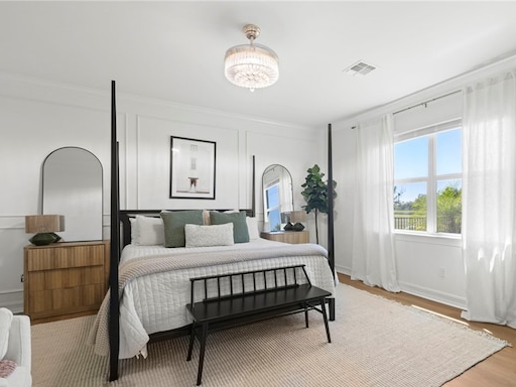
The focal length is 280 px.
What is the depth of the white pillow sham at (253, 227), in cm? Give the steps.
Edge pixels: (251, 217), (255, 239)
Actual size ~ 32.6 cm
Apparent size = sqrt((255 - 251)**2 + (239 - 217)**2) = 22 px
Depth = focal length * actual size / apparent size = 280 * 32.6 / 22 = 414.9 cm
